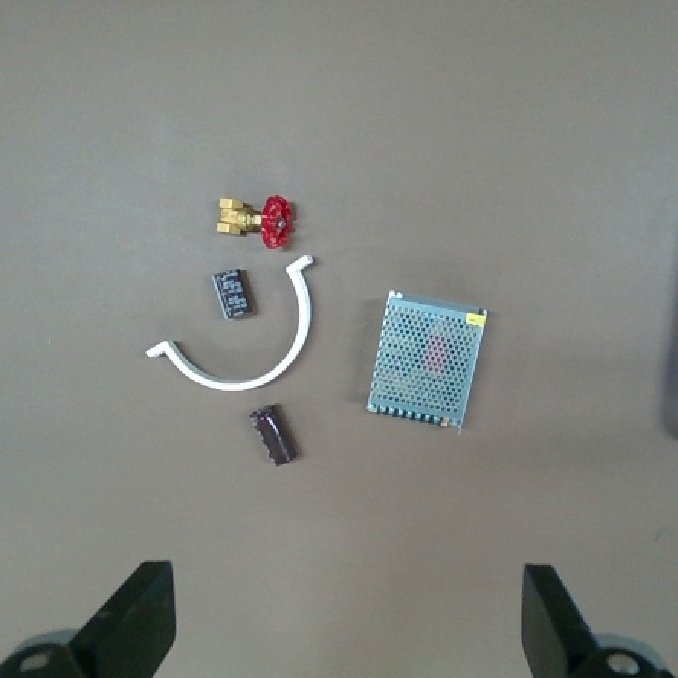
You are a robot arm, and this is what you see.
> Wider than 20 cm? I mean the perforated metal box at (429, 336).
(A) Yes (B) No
(B) No
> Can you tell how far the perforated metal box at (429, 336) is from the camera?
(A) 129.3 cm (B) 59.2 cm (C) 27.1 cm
(B) 59.2 cm
